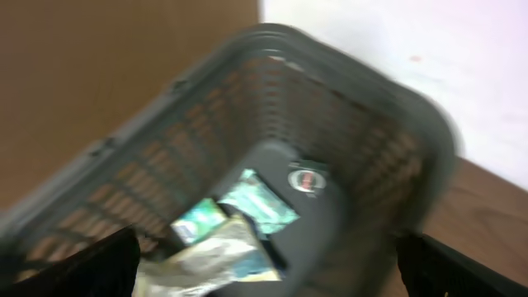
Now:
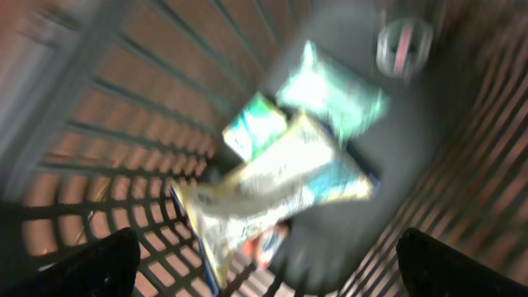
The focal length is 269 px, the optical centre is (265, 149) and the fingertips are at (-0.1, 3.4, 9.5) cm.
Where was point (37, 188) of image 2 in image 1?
[39, 247]
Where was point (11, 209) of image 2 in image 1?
[15, 261]
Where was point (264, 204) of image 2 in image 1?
[198, 278]
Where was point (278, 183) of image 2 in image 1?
[211, 264]
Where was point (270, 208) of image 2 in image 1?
[202, 282]
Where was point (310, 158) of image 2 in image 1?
[237, 248]
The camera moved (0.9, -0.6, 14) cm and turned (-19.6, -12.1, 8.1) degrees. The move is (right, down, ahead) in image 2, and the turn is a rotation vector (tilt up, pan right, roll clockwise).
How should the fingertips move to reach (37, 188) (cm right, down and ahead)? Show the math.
Same point in image 1: (39, 247)
Lens distortion: small
Corrected for the turn = (39, 247) rotated by (19.6, 12.1, -8.1) degrees = (140, 166)
Parallax in x = 140 − 37 = 103 px
Pixels from centre = 140 − 265 = -125 px
Depth = (focal length × move right − pixels from centre × move ahead) ÷ parallax = (269 × 0.9 − (-125) × 14) ÷ 103 = (242.1 − (-1750)) ÷ 103 = 1992.1 ÷ 103 = 19.3 cm
Right of the camera ≈ -16.6 cm
Down from the camera ≈ 2.8 cm
Offset = (right, down, depth) − fingertips = (-16.6, 2.8, 19.3) − (-0.1, 3.4, 9.5) = (-16.5, -0.6, 9.8) cm
Is that point where the fingertips would close? no
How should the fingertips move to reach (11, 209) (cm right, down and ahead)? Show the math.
Same point in image 1: (15, 261)
Lens distortion: small
Corrected for the turn = (15, 261) rotated by (19.6, 12.1, -8.1) degrees = (127, 178)
Parallax in x = 127 − 11 = 116 px
Pixels from centre = 127 − 265 = -138 px
Depth = (focal length × move right − pixels from centre × move ahead) ÷ parallax = (269 × 0.9 − (-138) × 14) ÷ 116 = (242.1 − (-1932)) ÷ 116 = 2174.1 ÷ 116 = 18.7 cm
Right of the camera ≈ -17.9 cm
Down from the camera ≈ 4.3 cm
Offset = (right, down, depth) − fingertips = (-17.9, 4.3, 18.7) − (-0.1, 3.4, 9.5) = (-17.8, 0.9, 9.2) cm
Is that point where the fingertips would close? no
